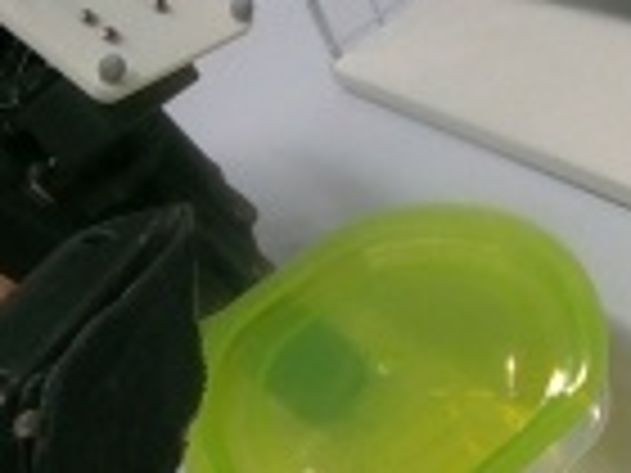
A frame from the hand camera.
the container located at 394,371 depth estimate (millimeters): 244
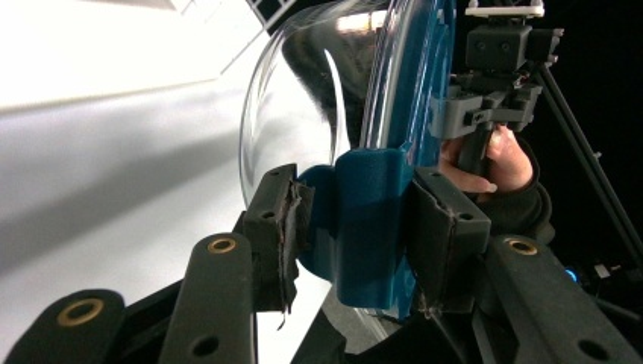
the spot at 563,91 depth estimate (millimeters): 938
